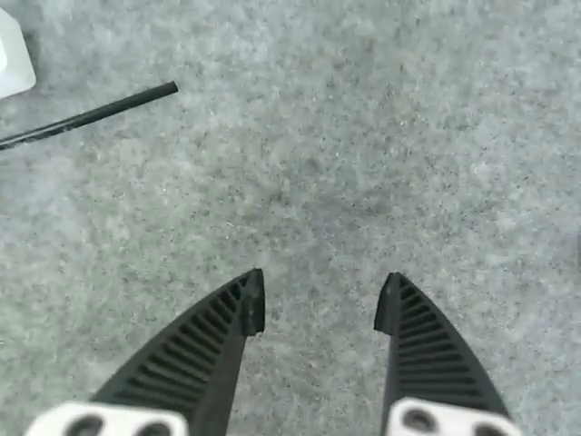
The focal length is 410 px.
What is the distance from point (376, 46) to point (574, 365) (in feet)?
0.50

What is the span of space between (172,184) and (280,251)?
5.0cm

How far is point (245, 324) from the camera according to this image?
0.12 meters

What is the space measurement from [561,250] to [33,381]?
215mm

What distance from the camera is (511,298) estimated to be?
167mm

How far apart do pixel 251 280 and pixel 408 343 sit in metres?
0.05

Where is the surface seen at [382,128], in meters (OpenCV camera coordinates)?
(0.039, -0.035, 0.168)

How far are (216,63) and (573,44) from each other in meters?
0.15

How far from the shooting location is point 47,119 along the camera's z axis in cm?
16.1

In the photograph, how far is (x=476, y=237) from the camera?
168mm

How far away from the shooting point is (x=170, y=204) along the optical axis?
0.16 metres

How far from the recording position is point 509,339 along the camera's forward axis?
166 millimetres

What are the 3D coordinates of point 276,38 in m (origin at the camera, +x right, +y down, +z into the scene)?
(-0.004, -0.071, 0.167)

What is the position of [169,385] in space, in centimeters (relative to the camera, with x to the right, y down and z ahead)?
(-2.4, 3.5, 8.4)

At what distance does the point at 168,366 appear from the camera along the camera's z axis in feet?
0.29

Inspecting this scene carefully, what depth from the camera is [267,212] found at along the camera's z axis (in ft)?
0.54

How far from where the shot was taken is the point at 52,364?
157 millimetres

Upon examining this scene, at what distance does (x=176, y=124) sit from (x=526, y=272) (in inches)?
6.02
